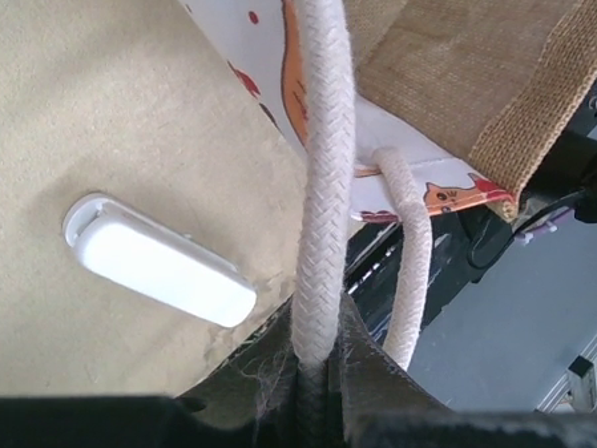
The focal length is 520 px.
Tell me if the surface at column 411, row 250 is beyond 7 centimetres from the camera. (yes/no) yes
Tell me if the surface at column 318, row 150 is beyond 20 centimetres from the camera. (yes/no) no
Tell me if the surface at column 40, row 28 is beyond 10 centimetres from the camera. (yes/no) yes
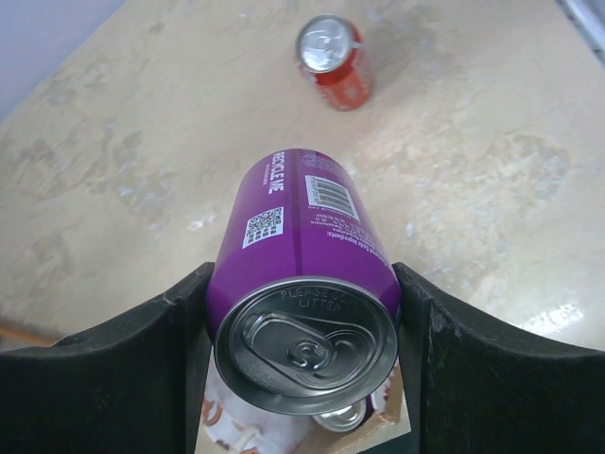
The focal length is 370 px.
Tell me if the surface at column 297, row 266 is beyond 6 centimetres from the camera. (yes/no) yes
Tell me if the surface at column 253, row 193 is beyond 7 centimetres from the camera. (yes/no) yes
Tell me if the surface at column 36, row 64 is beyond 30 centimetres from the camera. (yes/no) yes
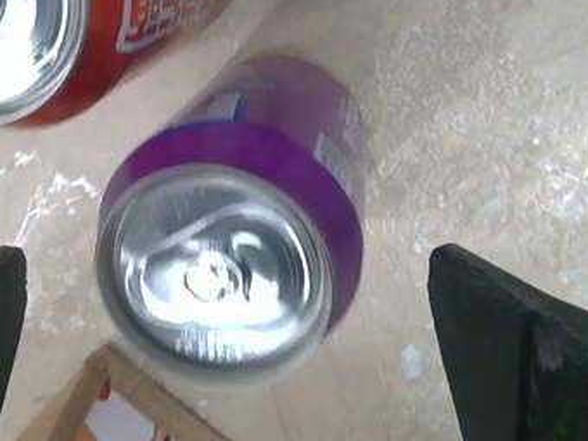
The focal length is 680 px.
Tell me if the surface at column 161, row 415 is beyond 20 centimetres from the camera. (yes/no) yes
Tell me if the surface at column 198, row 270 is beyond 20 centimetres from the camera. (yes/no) no
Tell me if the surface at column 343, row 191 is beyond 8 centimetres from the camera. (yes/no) yes
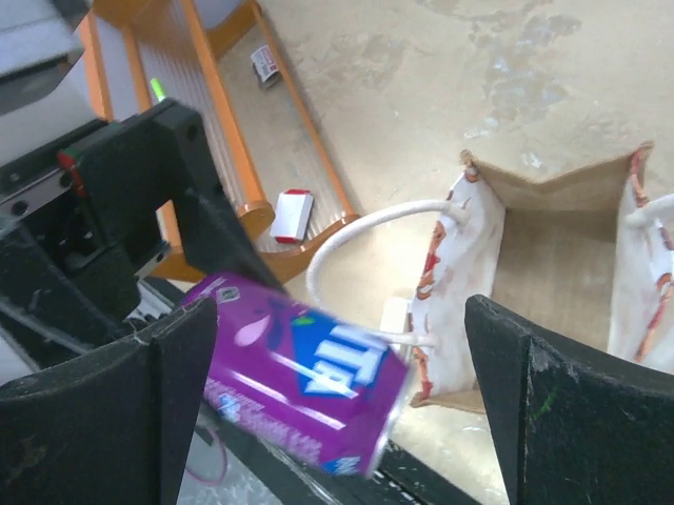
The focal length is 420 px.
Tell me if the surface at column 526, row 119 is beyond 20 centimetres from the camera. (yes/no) yes
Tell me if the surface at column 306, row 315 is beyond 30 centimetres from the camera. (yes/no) no
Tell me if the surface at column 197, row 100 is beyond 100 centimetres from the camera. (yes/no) no
